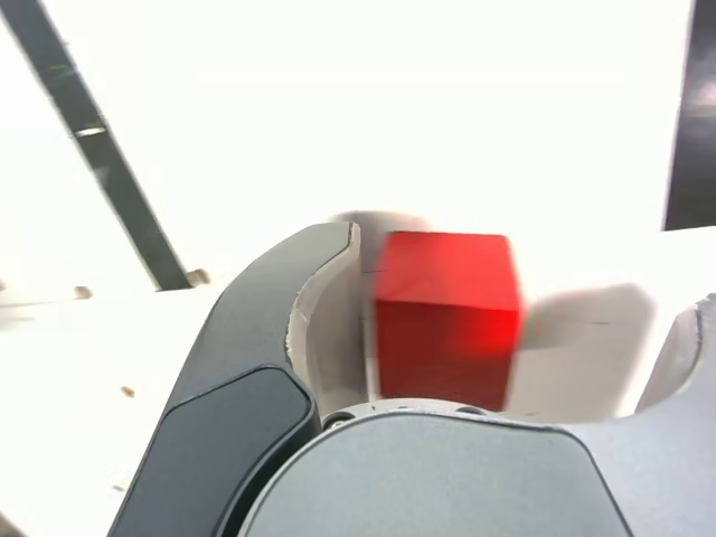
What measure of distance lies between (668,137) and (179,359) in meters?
0.213

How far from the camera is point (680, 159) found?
122mm

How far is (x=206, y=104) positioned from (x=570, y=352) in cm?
15.8

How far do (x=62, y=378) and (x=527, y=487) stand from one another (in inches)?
10.67

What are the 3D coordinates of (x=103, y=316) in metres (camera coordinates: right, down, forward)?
(-0.120, 0.022, 0.207)

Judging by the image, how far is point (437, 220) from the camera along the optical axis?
147 millimetres

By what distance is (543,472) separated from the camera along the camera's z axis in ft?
0.169

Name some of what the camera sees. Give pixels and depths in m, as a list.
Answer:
- red cube (449,316): 0.117 m

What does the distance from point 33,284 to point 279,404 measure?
197 mm

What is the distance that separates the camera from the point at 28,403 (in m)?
0.267

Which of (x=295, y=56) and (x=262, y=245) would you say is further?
(x=262, y=245)

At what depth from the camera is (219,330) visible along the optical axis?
83 millimetres

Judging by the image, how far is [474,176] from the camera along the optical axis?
13.6 centimetres

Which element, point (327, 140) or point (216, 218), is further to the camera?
point (216, 218)

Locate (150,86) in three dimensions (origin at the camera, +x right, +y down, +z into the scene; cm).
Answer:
(-6.6, -5.9, 14.1)

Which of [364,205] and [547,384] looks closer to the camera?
[364,205]

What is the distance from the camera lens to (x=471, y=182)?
0.452 ft

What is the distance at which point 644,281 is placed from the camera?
0.473ft
